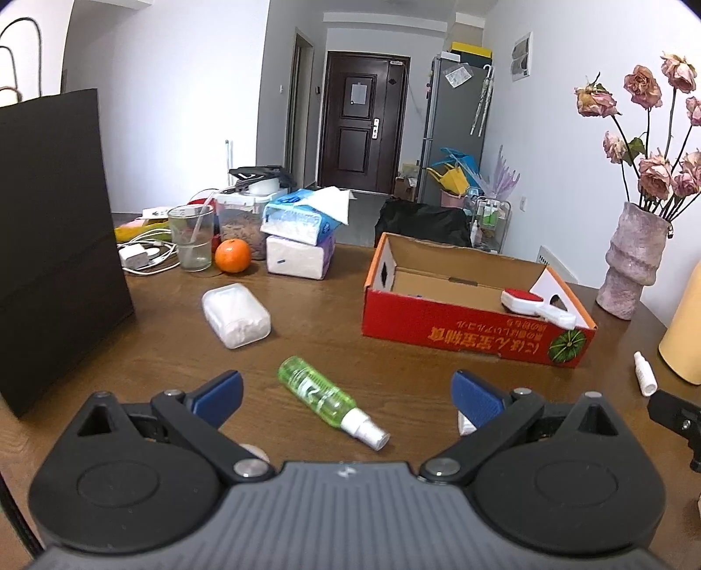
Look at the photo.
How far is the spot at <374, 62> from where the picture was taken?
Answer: That's 3813 mm.
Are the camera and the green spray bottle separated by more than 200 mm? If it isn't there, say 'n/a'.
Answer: Yes
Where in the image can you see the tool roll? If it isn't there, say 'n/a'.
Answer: n/a
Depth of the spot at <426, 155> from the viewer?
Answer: Looks like 2824 mm.
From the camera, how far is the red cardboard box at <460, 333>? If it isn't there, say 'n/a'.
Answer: About 398 mm from the camera.
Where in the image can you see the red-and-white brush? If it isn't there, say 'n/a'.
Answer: <532, 305>
